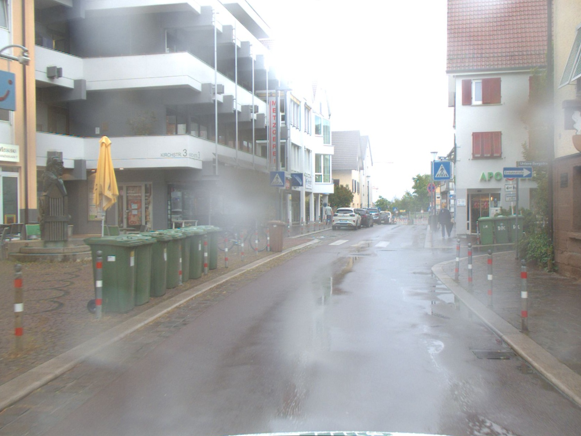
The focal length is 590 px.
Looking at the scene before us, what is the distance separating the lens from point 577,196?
41.3 ft

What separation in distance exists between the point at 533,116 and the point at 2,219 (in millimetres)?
22325

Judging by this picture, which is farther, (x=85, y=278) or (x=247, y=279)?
(x=247, y=279)

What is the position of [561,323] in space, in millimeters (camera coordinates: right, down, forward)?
(3712, 1372, 7887)

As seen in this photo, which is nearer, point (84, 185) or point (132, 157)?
point (132, 157)

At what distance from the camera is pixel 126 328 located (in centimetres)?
798

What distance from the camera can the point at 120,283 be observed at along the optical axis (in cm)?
862

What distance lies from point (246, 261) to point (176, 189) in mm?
15243

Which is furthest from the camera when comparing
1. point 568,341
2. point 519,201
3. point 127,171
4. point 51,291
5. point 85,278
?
point 127,171

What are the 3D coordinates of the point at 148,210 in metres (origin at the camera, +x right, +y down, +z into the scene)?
(-6.85, -0.34, 28.65)

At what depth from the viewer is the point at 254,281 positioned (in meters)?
13.1

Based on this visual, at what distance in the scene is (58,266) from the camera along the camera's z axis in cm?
1529

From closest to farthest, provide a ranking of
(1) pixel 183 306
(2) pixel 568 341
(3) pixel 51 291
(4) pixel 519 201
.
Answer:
(2) pixel 568 341 < (1) pixel 183 306 < (3) pixel 51 291 < (4) pixel 519 201

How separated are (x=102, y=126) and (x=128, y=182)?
2978mm

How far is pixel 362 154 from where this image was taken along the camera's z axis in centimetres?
7884

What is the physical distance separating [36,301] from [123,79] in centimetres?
1926

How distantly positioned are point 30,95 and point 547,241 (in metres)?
20.7

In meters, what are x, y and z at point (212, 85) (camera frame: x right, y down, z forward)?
(-3.68, -5.98, 28.03)

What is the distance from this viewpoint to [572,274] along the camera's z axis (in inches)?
503

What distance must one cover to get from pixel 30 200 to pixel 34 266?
1047 cm

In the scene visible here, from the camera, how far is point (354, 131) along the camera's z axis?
250 feet

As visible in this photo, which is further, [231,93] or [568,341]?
[231,93]

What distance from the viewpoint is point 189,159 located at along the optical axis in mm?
26584
